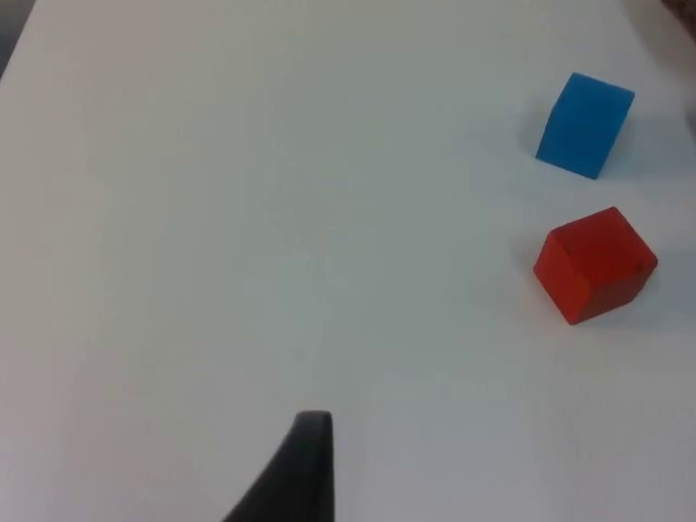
Identify whichever of the red cube located at (x=594, y=264) and the blue cube located at (x=585, y=123) lies farther from the camera. Return JSON.
=> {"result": "blue cube"}
For my depth test, please say which of the surface at (x=604, y=125) and the surface at (x=498, y=66) is the farther object. Return JSON.
=> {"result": "surface at (x=498, y=66)"}
please estimate depth for the surface at (x=170, y=440)
Use m. Return JSON.
=> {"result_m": 0.403}
Please determine how far apart the surface at (x=170, y=440) and the red cube located at (x=594, y=264) are. Use m. Return JSON.
=> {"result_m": 0.279}
When you look at this photo, can you tell me which of the two, the surface at (x=143, y=251) or the surface at (x=612, y=273), is positioned farther away from the camera that took it? Return JSON.
=> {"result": "surface at (x=143, y=251)"}
The surface at (x=374, y=209) — depth, in m? Return JSON.
=> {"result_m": 0.502}
How far from the camera would you say the surface at (x=160, y=239) is, in m? Return JSON.
=> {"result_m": 0.487}
Compute the norm of the vector from the surface at (x=143, y=251) to the blue cube located at (x=585, y=123). Use m. Return JSON.
=> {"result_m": 0.331}
